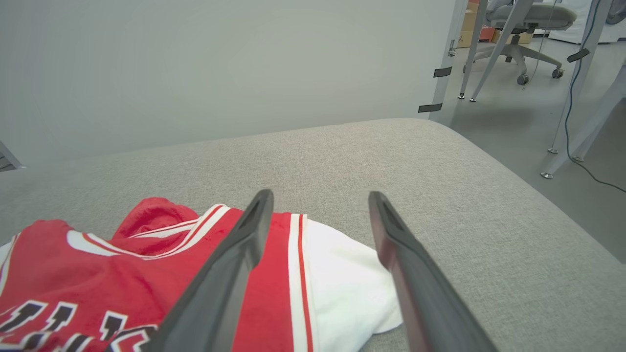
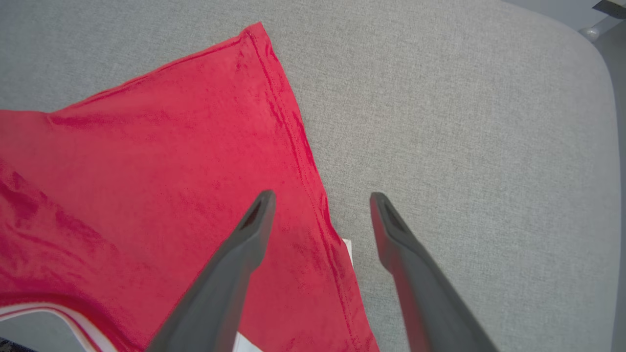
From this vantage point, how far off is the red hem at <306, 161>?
8.3 inches.
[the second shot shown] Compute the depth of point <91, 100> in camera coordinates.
8.5 inches.
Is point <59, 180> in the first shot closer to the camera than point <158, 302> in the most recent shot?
Nope.
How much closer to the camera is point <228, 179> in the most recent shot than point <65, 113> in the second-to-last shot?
14.2 inches.
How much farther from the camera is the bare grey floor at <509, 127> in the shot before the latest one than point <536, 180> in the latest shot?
37.3 inches.
